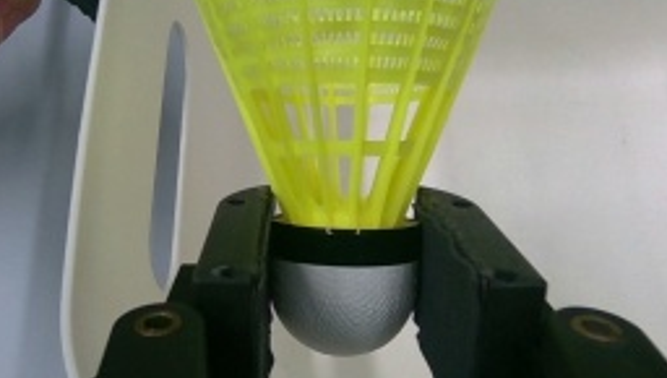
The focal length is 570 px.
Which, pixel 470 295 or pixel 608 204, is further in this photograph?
pixel 608 204

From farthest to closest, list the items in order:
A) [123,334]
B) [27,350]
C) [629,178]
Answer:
[629,178]
[27,350]
[123,334]

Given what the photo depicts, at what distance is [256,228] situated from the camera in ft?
0.28

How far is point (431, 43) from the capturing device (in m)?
0.07

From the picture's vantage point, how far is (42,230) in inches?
10.22

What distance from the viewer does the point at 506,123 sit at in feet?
0.90

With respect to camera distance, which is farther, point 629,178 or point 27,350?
point 629,178

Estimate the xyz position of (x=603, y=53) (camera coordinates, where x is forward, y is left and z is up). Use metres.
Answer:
(0.275, -0.125, 0.063)

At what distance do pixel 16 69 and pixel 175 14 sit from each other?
17.4cm

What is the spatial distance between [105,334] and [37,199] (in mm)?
190

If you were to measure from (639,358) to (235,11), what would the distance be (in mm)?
62

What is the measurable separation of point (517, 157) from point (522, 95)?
0.03 meters

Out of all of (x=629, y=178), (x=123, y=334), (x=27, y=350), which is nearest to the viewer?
(x=123, y=334)

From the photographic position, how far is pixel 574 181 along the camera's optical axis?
0.26m

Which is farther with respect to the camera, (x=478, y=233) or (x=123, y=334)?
(x=478, y=233)

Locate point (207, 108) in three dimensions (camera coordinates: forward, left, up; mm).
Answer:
(197, 45, 28)

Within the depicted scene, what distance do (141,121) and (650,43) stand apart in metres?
0.24

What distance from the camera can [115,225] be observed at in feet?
0.39

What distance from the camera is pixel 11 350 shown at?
239mm

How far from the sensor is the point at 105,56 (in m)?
0.12

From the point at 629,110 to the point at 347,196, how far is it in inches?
9.40

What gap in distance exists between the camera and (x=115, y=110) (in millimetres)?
124

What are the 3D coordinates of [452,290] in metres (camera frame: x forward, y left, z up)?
(0.081, -0.016, -0.014)
